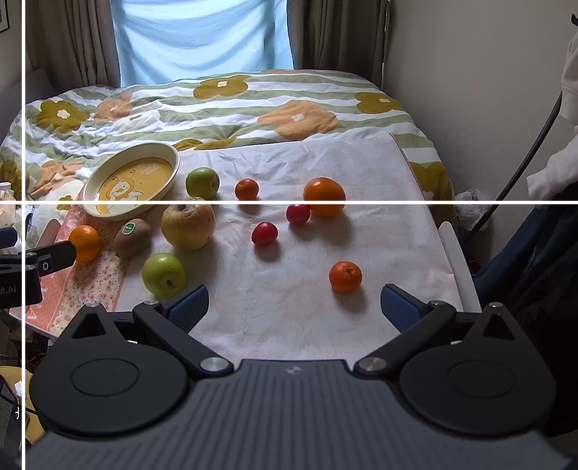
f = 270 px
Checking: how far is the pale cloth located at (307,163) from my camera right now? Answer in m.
0.474 meters

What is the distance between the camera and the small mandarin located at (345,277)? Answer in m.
0.300 meters

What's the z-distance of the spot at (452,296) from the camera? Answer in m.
0.291 meters

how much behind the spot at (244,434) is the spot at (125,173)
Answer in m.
0.416 meters

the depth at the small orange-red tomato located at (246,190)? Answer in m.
0.394 meters

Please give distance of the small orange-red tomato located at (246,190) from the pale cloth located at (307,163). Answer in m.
0.137 meters

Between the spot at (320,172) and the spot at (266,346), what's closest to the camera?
The spot at (266,346)

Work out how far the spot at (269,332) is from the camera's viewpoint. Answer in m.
0.281 meters

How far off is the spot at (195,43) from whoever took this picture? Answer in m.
1.310 meters

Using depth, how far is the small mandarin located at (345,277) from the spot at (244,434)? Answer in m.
0.274 meters

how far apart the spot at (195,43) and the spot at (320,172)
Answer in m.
1.466 meters

